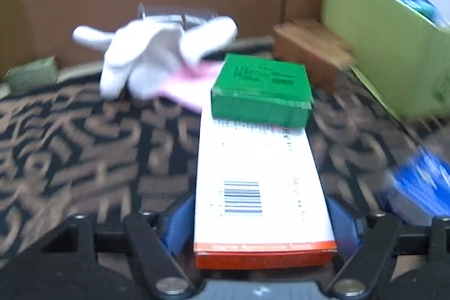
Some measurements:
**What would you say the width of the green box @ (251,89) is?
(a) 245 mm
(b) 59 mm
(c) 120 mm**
(b) 59 mm

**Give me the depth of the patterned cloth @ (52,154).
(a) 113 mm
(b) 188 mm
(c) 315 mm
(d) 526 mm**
(b) 188 mm

